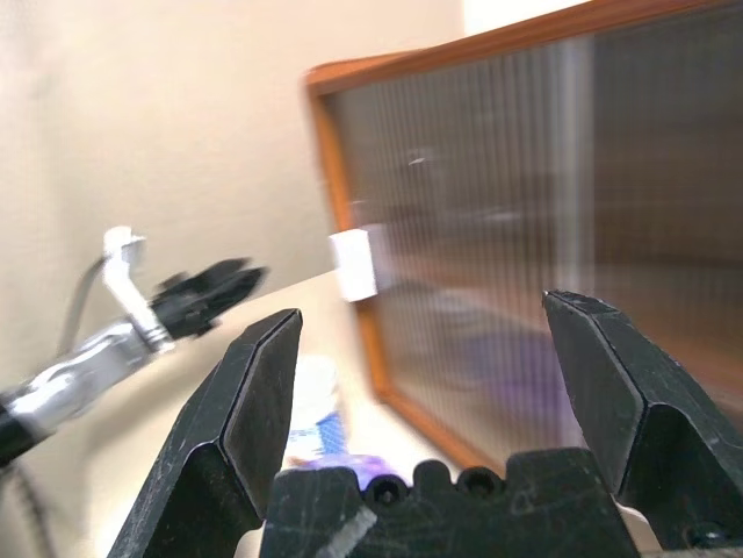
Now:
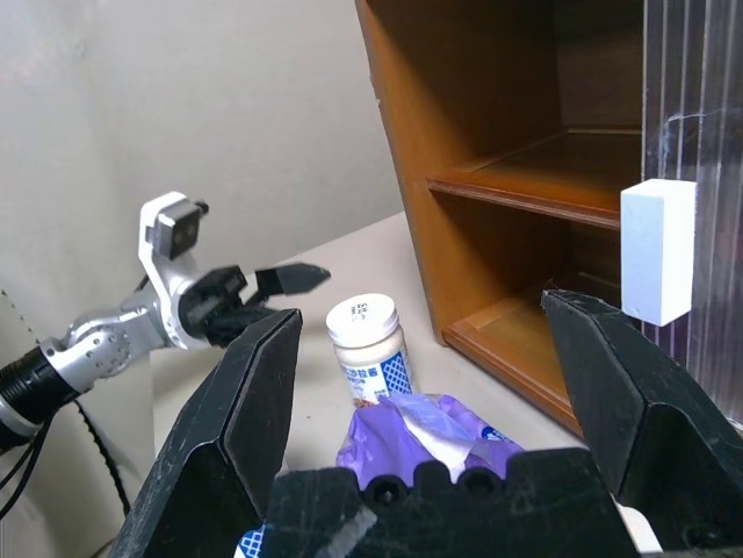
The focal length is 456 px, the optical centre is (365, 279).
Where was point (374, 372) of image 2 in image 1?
[312, 432]
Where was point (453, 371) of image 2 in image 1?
[387, 428]
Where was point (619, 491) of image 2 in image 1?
on the gripper
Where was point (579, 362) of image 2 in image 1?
on the gripper
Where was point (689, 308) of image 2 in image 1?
hidden
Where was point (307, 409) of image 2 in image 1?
hidden
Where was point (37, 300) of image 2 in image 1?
out of view
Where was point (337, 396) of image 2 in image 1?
hidden
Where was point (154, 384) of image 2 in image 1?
[95, 435]
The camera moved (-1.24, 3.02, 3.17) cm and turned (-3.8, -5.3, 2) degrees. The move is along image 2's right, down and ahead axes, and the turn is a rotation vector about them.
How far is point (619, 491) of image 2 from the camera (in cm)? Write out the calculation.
Same point in image 1: it moves with the camera, so can't triangulate
Depth ≈ 7.5 cm
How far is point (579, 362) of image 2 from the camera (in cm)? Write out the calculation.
Same point in image 1: it moves with the camera, so can't triangulate
Depth ≈ 9.1 cm
